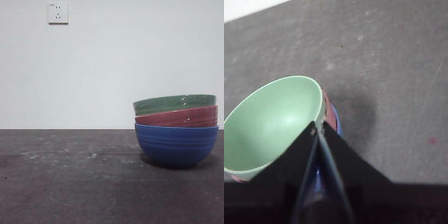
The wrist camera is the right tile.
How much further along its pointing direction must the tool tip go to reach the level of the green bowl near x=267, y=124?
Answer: About 22.3 cm along the axis.
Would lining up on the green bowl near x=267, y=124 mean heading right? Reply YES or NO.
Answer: NO.
